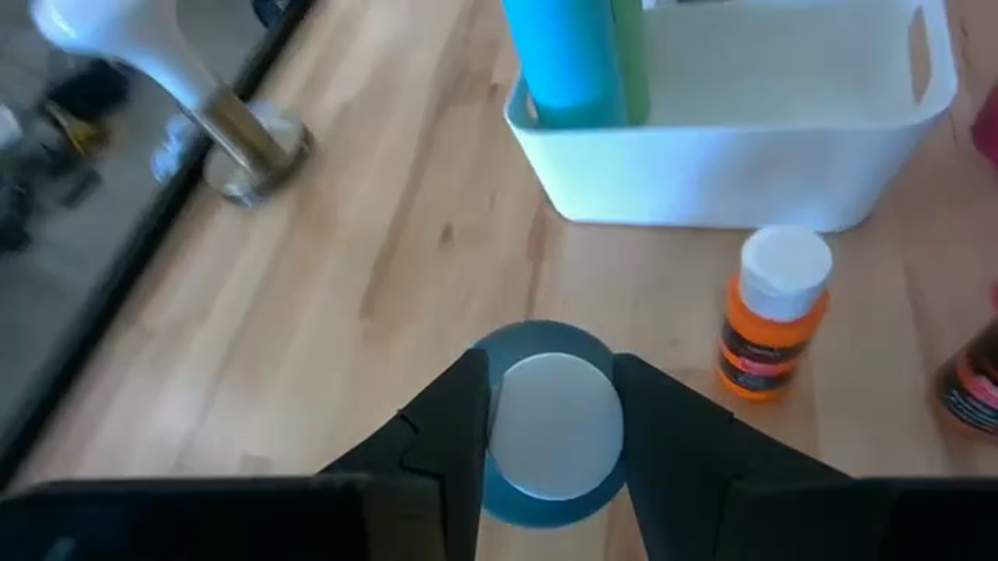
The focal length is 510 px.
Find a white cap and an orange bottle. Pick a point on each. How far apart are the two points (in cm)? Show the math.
White cap: pixel (785, 251), depth: about 16.4 cm
Orange bottle: pixel (777, 293), depth: about 16.0 cm
Offset in the image plane: about 1.5 cm
Depth offset = 16.4 - 16.0 = 0.4 cm
Straight-line distance = sqrt(offset in the image plane^2 + depth offset^2) = sqrt(1.5^2 + 0.4^2) = 1.6 cm
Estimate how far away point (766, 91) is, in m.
0.324
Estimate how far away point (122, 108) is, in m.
2.581
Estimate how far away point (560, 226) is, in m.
0.323
